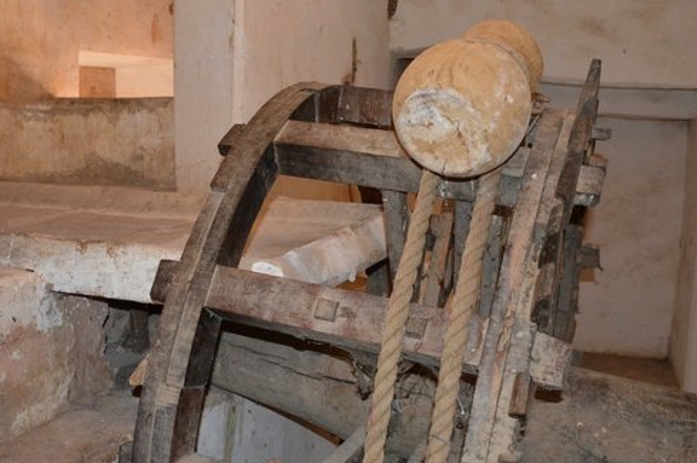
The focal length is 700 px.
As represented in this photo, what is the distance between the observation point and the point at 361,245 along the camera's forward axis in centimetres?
256

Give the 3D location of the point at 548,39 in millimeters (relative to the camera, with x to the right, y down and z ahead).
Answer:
(1376, -1326, 4849)

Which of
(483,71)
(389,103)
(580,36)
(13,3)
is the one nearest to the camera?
(483,71)

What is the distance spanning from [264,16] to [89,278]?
151 cm

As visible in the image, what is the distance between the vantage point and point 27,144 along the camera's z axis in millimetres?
3495

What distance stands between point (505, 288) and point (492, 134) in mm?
305

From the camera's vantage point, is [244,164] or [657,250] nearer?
[244,164]

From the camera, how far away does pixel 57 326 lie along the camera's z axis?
2251mm

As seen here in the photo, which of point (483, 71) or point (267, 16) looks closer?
point (483, 71)

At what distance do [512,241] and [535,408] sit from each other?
55 centimetres

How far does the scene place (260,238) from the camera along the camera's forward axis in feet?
8.03

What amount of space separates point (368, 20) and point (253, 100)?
1810 mm

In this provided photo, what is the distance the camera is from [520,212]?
147 cm

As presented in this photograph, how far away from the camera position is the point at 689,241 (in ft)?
17.1

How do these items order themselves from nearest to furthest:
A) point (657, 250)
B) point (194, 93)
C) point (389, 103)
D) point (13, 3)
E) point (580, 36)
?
point (389, 103), point (194, 93), point (13, 3), point (580, 36), point (657, 250)

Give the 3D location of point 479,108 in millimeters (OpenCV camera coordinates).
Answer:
(255, -238, 1365)

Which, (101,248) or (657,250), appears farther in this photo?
(657,250)

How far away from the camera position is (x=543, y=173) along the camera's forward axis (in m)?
1.53

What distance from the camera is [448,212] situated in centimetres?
263

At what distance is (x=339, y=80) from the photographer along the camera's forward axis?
417 cm

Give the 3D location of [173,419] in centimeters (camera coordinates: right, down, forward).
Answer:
(-38, 41, 153)

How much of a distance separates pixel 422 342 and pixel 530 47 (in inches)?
38.2

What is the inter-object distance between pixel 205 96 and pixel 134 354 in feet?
3.65
